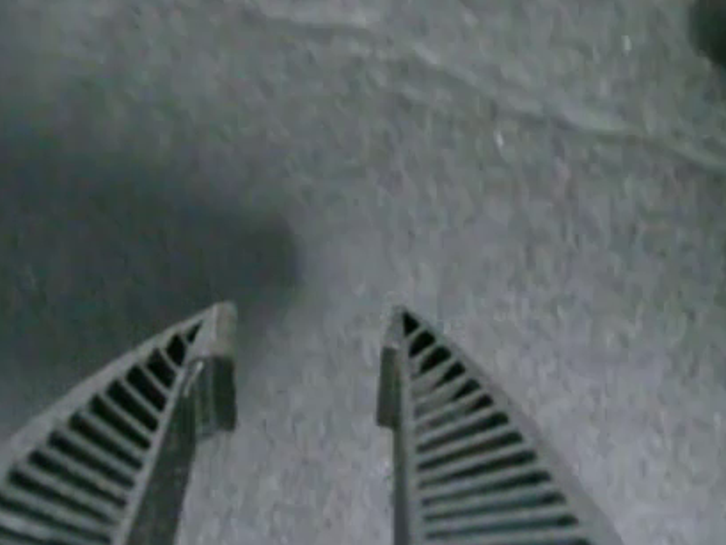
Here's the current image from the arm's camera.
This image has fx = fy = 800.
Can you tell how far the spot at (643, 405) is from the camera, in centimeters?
15.8 cm
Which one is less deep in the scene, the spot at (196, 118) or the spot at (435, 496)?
The spot at (435, 496)
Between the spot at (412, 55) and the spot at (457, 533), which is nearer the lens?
The spot at (457, 533)
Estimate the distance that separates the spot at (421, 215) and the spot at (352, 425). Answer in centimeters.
4.2 cm
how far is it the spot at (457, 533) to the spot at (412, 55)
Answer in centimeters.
10.4 cm
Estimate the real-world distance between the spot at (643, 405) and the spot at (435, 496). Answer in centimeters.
7.9 cm
